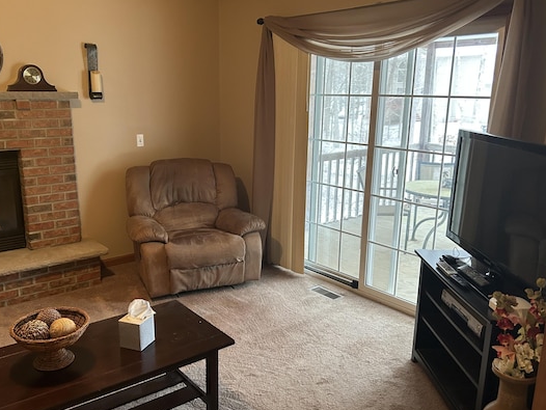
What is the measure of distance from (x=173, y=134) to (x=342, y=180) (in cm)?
173

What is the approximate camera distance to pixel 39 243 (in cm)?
384

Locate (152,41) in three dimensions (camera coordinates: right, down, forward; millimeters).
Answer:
(-1085, -1469, 4325)

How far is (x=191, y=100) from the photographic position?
4700 mm

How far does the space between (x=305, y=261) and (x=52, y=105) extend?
247cm

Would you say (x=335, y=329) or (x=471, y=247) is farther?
(x=335, y=329)

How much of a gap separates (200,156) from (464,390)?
3256 millimetres

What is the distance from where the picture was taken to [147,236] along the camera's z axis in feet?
11.7

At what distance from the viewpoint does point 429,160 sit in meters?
3.31

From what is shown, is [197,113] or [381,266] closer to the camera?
[381,266]

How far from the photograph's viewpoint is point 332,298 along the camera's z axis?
12.3 feet

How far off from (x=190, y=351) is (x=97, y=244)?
2200 mm

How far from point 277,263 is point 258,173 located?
827mm

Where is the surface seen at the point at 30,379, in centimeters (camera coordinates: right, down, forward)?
(-95, 68, 186)

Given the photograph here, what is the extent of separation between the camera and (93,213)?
4.22 m

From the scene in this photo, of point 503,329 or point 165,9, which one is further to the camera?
point 165,9

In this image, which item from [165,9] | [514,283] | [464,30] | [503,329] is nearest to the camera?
[503,329]

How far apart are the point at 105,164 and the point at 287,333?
2227 mm

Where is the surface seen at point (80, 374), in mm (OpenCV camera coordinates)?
(-765, 673, 1901)

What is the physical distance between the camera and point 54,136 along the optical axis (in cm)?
380

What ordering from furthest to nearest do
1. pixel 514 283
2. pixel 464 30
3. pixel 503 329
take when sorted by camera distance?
pixel 464 30 > pixel 514 283 > pixel 503 329

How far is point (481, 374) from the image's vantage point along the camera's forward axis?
2148 millimetres

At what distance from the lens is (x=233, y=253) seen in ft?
12.3
